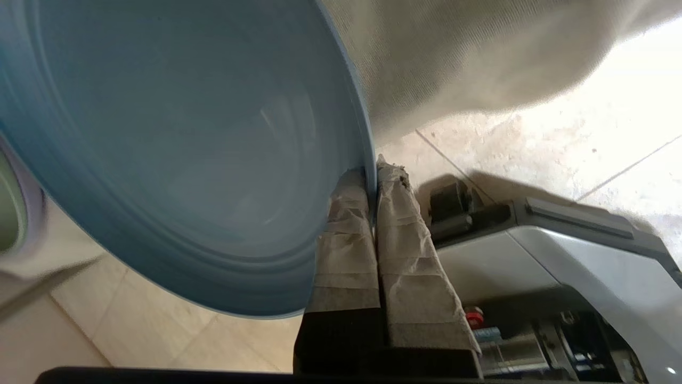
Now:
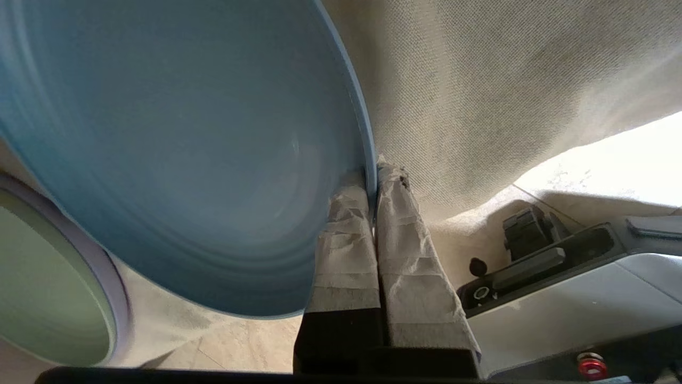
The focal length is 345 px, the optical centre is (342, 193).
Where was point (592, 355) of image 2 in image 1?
[476, 309]
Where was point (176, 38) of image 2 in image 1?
out of view
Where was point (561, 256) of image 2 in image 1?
[468, 223]
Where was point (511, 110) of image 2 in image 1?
[412, 54]
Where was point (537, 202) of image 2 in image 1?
[464, 178]
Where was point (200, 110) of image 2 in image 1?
[134, 1]
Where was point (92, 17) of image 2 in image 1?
out of view
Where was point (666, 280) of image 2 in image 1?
[541, 251]
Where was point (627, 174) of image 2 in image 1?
[541, 165]
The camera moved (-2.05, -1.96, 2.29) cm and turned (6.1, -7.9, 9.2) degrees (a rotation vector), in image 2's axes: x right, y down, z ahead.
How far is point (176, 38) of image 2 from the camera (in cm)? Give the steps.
In image 1: out of view, so can't triangulate
Estimated depth: about 14.5 cm
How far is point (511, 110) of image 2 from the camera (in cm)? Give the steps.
In image 1: (412, 54)
Lens distortion: small
Without the rotation = (412, 54) rotated by (-6.1, 7.9, -9.2) degrees = (439, 78)
Parallax in x = 439 - 511 = -72 px
Pixels from centre = 439 - 342 = 97 px
Depth = (focal length * move right - pixels from centre * move ahead) / parallax = (345 * (-2.05) - 97 * 2.29) / (-72) = (-707.25 - 222.13) / (-72) = -929.38 / (-72) = 12.9 cm
